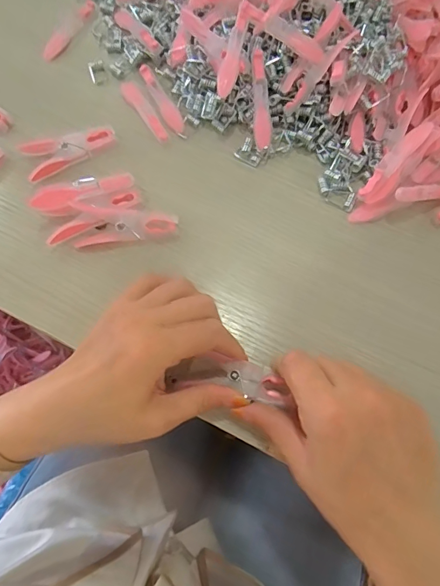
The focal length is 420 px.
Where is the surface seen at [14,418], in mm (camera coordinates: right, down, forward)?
(-121, 74, 247)

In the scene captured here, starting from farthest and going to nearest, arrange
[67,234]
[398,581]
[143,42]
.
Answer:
[143,42], [67,234], [398,581]

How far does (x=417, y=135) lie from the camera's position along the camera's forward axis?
1.080 feet

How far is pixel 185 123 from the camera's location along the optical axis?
365 mm

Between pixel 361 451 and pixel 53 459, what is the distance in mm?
363

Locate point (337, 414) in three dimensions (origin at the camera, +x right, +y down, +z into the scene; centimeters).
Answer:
(5.9, 6.2, 21.2)

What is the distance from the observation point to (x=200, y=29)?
13.41 inches

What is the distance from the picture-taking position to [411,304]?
0.318 meters

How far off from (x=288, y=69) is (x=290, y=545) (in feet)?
1.457

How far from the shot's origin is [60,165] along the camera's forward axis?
34.5 cm

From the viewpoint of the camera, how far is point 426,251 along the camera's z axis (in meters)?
0.329

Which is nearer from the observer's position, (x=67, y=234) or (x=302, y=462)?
(x=302, y=462)

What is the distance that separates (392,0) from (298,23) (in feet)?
0.317

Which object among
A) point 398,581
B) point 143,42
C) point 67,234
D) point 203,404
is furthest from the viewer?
point 143,42

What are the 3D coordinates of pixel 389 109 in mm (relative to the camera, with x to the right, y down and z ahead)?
(141, -153, 347)

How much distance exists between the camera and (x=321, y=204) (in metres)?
0.341

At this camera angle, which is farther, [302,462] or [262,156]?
[262,156]

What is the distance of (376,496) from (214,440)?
289mm

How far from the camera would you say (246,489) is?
0.448 m

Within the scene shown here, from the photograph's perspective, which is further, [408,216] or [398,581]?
[408,216]

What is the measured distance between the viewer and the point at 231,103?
35.8cm

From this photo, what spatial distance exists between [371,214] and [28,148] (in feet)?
0.940

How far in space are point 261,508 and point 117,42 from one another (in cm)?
48.5
